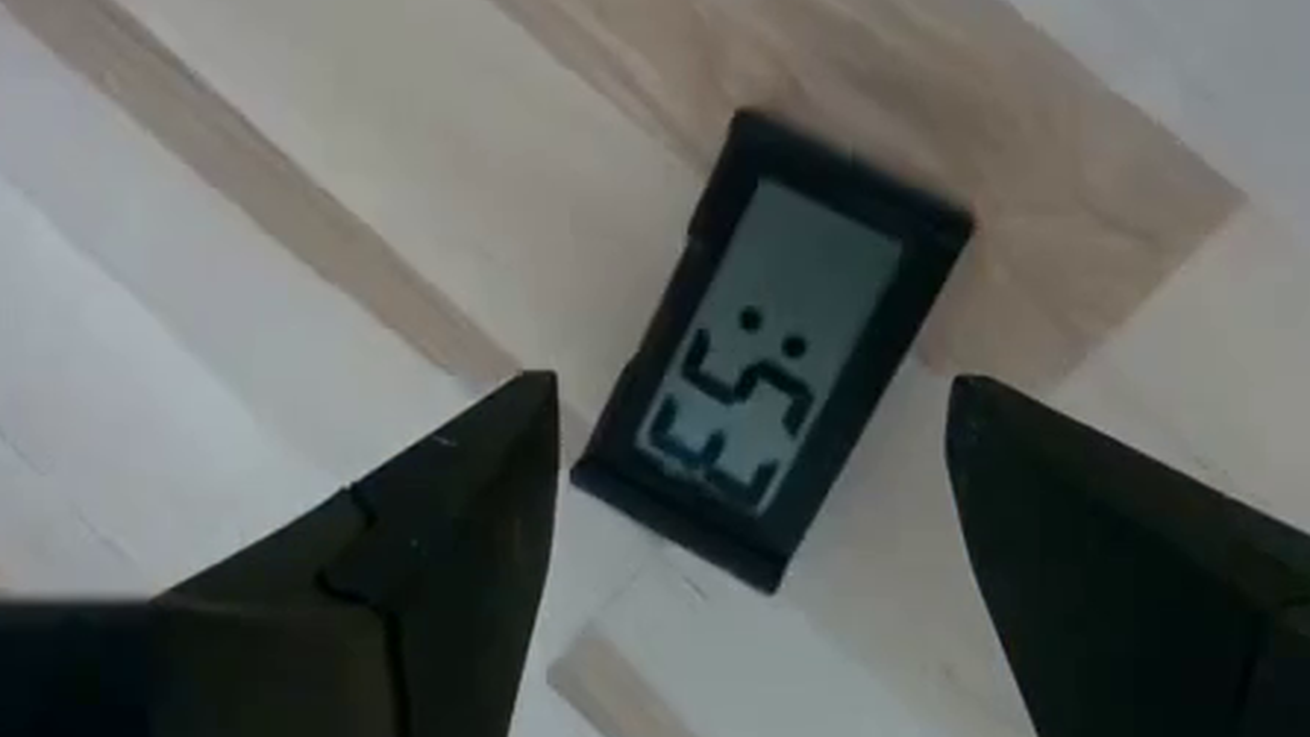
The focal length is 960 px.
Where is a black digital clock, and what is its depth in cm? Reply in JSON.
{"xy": [823, 248], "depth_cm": 12.9}
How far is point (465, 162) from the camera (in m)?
0.155
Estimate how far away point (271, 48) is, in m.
0.161
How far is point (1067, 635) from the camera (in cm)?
8.0
